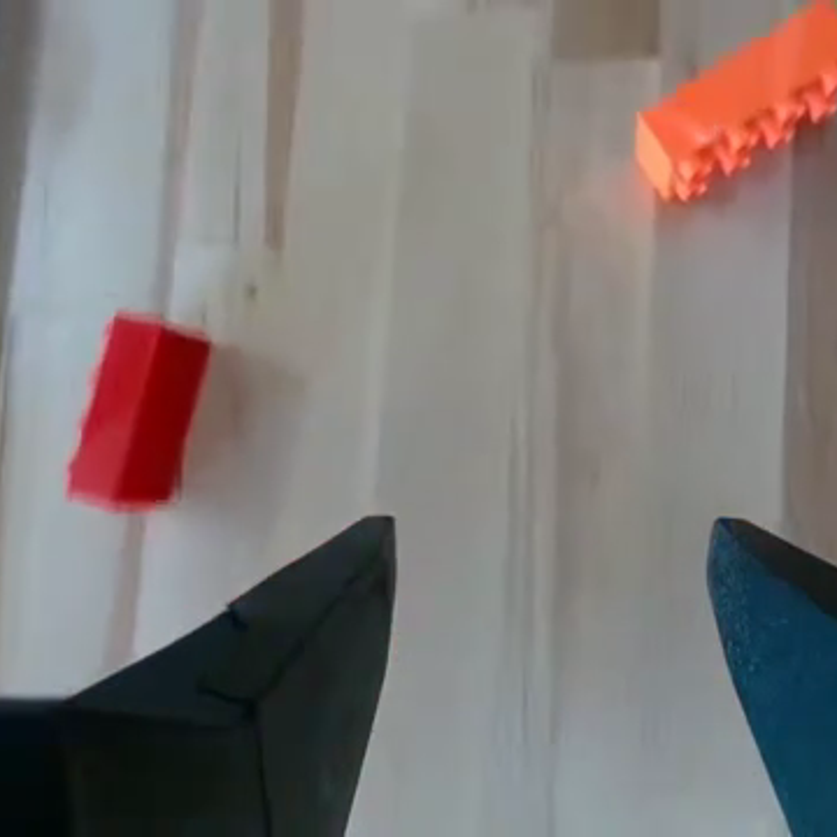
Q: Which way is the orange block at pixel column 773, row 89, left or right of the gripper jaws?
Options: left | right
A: right
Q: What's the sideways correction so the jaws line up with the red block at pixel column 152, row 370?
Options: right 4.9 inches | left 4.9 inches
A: left 4.9 inches
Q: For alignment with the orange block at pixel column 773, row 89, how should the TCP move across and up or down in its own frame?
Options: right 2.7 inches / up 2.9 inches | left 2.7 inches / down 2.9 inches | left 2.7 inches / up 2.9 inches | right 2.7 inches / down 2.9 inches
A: right 2.7 inches / up 2.9 inches
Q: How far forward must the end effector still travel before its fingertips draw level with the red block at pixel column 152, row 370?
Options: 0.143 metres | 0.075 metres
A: 0.143 metres
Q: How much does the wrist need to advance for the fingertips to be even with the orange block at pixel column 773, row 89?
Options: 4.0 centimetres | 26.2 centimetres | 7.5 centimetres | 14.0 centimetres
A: 14.0 centimetres
